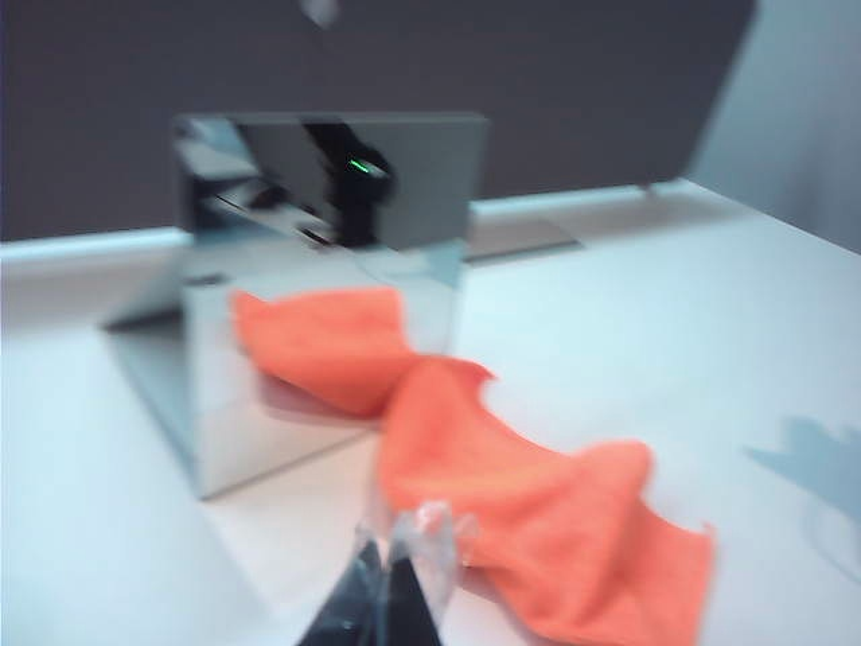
**alignment move for the cloth located at <593, 571> (centimetres)?**
right by 9.2 / down by 20.4

**Along the approach axis only, how far from the fingertips to the cloth located at <593, 571> (centimetres)? Digits only.**
16.7

